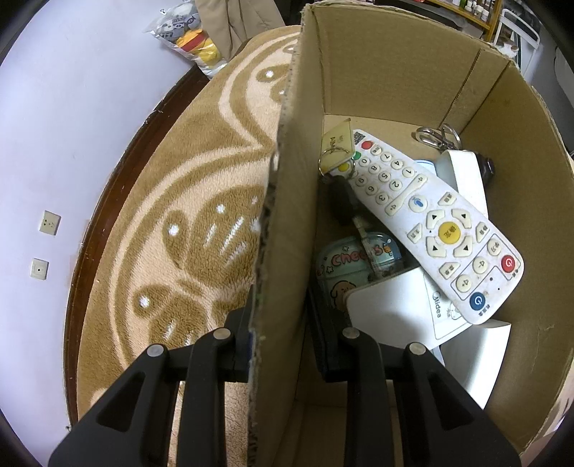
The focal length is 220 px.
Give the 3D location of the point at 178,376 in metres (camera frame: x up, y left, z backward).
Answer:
(-0.051, 0.038, -0.062)

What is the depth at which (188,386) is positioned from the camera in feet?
0.160

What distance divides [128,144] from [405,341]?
107.9 centimetres

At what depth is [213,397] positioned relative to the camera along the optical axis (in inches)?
1.85

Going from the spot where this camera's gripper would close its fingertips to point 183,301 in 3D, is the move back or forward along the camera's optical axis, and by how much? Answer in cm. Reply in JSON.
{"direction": "forward", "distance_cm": 3.5}

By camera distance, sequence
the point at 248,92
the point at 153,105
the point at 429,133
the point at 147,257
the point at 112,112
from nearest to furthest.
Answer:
the point at 429,133
the point at 147,257
the point at 248,92
the point at 112,112
the point at 153,105

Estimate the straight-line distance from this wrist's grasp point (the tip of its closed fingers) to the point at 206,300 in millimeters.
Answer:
70

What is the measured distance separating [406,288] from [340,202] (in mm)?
61

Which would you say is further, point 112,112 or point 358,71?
point 112,112

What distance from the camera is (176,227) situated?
18.4 cm

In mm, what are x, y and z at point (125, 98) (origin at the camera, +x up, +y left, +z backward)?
(553, 643, -594)

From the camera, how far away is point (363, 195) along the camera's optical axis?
0.392 ft

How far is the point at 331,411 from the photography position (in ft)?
0.383

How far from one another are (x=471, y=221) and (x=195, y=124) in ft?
0.889

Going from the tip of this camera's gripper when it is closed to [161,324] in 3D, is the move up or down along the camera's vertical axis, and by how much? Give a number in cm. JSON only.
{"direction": "down", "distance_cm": 4.4}

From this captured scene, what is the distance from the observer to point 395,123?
0.155 metres

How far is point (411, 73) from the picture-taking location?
0.102 metres

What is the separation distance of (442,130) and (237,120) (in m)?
0.202

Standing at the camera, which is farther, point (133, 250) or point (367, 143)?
point (133, 250)

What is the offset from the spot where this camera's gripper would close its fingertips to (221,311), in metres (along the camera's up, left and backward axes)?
(-0.023, 0.047, -0.026)

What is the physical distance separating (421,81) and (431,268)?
0.423 ft

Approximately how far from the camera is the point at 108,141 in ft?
2.067

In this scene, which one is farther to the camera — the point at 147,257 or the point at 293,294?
the point at 147,257

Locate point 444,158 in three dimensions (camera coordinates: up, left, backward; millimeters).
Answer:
(51, -107, -113)

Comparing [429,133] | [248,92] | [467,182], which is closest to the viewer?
[467,182]

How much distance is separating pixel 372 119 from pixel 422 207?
0.107m

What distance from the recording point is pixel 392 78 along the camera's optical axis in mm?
112
